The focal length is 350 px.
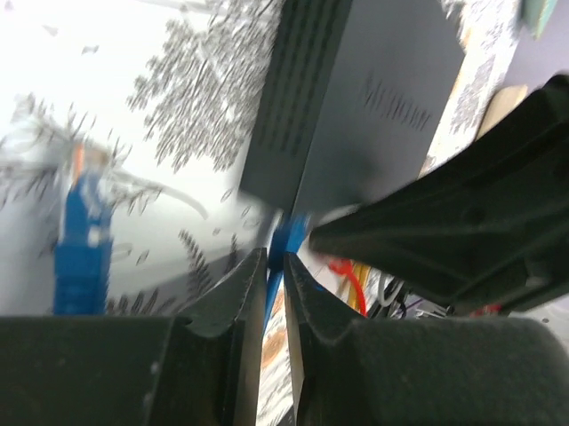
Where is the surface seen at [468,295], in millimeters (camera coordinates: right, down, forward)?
(95, 39, 172)

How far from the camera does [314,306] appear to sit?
86 millimetres

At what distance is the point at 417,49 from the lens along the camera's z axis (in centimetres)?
15.1

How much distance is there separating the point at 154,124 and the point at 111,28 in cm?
2.4

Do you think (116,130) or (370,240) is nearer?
(116,130)

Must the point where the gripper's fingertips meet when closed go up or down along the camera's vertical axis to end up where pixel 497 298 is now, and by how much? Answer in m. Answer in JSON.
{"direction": "down", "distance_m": 0.019}

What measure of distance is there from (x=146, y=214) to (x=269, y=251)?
0.215 feet

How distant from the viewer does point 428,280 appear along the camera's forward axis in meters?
0.183

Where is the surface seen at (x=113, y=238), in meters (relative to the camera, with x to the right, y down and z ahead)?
(-0.046, 0.006, 0.096)

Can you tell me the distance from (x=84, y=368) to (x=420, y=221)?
0.146 m

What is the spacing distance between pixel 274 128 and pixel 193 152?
0.030 meters

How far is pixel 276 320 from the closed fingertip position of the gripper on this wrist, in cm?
7.2

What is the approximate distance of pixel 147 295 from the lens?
0.377 ft

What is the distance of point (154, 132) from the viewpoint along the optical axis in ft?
0.308

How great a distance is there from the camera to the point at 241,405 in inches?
2.77

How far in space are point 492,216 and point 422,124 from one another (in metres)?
0.082

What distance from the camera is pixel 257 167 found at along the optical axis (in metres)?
0.128

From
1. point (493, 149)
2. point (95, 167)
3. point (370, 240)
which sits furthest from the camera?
point (370, 240)

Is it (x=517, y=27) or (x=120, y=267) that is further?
(x=517, y=27)

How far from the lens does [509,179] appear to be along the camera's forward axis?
5.16 inches

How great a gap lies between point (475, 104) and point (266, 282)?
1.416 feet

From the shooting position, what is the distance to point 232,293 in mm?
95

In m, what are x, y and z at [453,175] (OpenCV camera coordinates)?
(0.077, -0.018, 0.152)

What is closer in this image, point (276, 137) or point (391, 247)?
point (276, 137)

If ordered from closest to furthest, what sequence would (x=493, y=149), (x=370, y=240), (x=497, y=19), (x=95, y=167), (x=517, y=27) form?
(x=95, y=167) < (x=493, y=149) < (x=370, y=240) < (x=497, y=19) < (x=517, y=27)

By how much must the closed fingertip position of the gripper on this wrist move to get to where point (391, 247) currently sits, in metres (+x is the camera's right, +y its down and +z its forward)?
(0.057, -0.003, 0.021)

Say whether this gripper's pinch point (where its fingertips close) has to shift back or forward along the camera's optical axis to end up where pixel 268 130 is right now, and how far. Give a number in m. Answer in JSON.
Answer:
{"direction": "back", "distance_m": 0.027}
